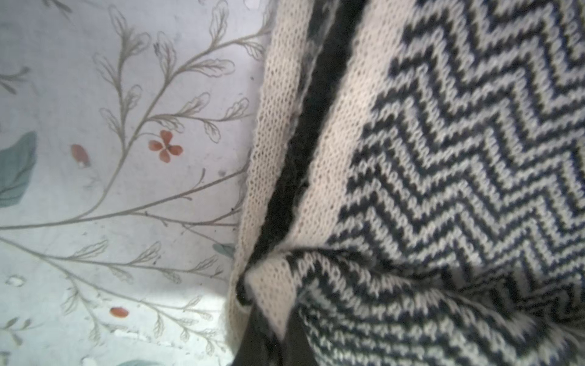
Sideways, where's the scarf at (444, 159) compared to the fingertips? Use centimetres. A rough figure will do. 7 to the right
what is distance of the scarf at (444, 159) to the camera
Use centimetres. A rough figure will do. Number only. 8
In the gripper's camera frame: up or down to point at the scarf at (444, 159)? up
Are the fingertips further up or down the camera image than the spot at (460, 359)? up
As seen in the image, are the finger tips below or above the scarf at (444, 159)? below
